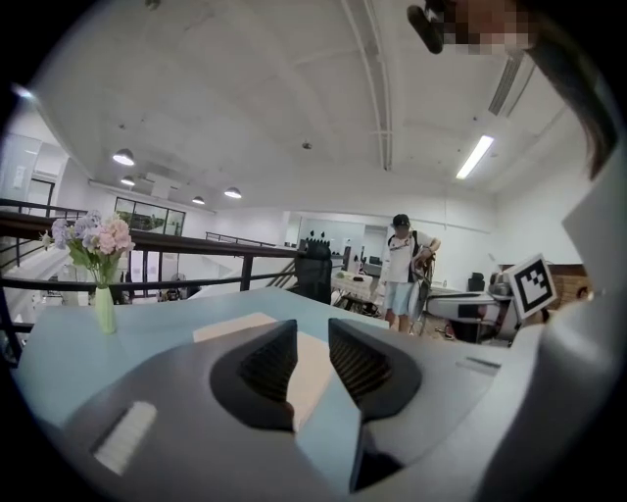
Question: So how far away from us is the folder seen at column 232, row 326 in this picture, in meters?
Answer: About 0.362 m.

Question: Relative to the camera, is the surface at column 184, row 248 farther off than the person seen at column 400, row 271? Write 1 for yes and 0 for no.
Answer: 0

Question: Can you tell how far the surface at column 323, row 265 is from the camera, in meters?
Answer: About 1.510 m.

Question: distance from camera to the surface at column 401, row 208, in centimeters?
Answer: About 328.4 cm.

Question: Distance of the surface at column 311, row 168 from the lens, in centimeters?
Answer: About 416.1 cm.

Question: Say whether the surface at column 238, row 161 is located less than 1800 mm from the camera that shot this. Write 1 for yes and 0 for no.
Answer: 0

